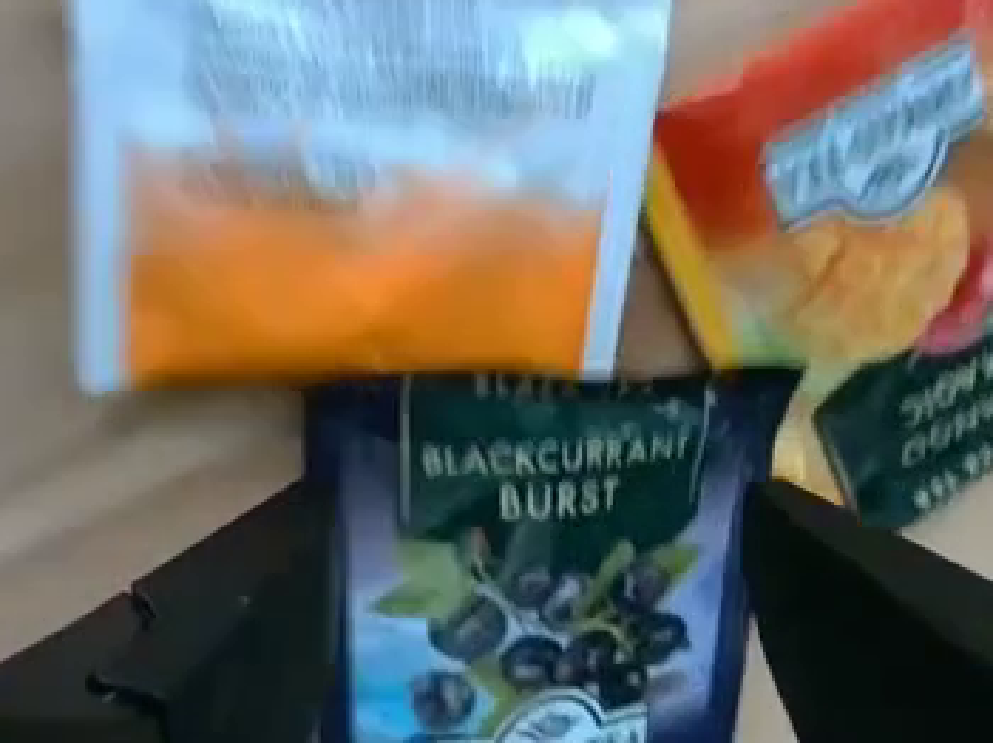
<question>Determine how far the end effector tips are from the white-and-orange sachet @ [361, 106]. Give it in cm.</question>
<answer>About 5.3cm.</answer>
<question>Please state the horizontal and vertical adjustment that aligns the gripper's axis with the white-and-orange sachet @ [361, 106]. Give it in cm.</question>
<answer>2.3cm to the left, 4.7cm up.</answer>
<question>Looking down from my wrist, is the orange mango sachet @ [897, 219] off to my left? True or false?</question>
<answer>False.</answer>
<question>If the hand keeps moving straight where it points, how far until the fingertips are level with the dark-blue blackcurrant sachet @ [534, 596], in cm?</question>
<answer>About 1.1cm.</answer>
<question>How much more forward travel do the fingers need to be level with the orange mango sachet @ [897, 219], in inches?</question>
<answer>About 1.1in.</answer>
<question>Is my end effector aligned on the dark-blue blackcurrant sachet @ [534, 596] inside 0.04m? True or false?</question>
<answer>True.</answer>
